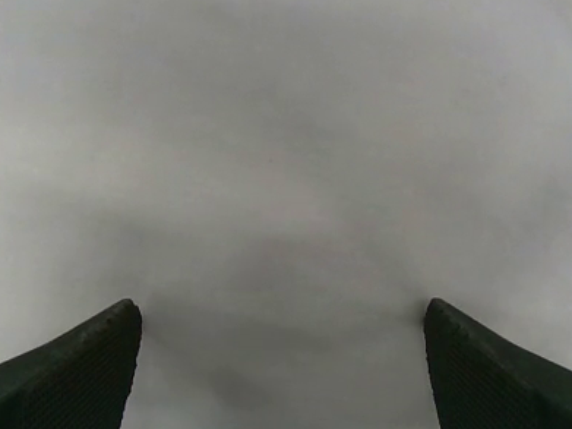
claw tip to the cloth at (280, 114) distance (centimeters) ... 5.0
